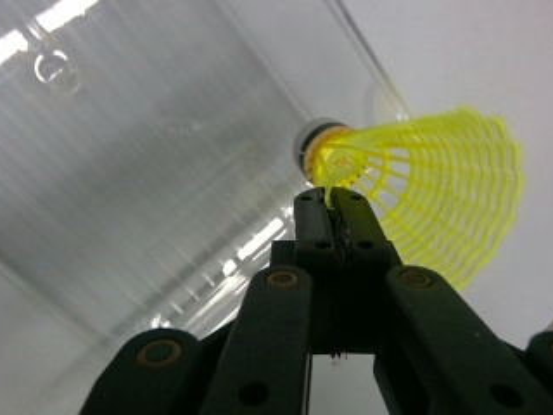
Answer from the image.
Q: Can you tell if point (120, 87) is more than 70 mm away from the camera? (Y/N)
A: Y
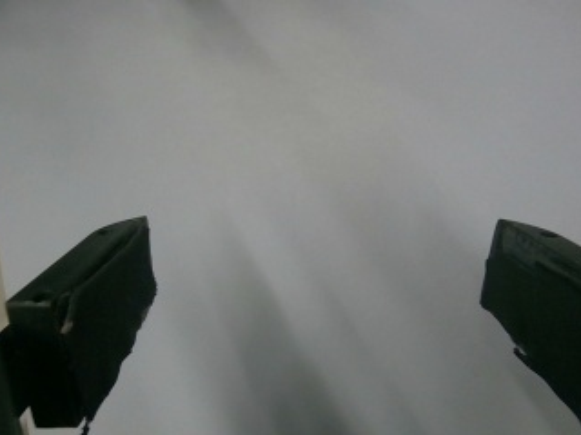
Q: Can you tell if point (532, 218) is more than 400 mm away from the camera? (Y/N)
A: N
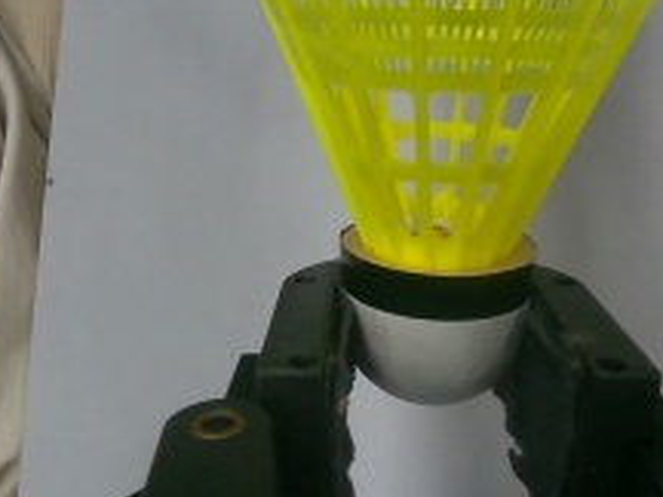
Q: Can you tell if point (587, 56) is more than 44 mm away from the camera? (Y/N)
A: Y
